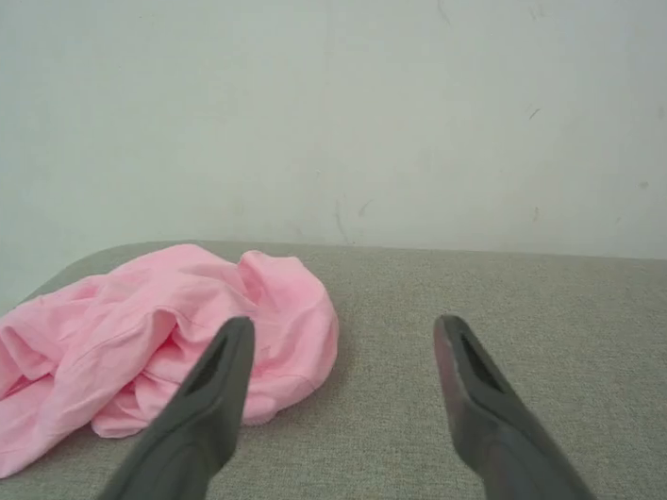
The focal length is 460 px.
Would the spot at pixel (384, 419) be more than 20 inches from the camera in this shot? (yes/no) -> no
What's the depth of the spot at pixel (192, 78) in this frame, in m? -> 0.587 metres
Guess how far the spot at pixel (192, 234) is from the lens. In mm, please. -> 698 millimetres
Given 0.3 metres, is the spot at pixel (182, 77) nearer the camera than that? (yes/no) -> no
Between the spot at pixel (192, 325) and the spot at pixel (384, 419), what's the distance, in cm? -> 12.3 centimetres
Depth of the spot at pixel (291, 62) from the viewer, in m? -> 0.559 metres
